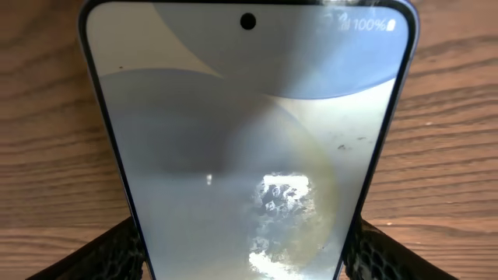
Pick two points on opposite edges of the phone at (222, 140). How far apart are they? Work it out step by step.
Real size ≈ 7.5 cm
Edges: (110, 140), (383, 140)
Size in the image = 383 − 110 = 273 px
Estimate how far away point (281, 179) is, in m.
0.075
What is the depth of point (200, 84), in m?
0.062
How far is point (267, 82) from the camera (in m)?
0.062
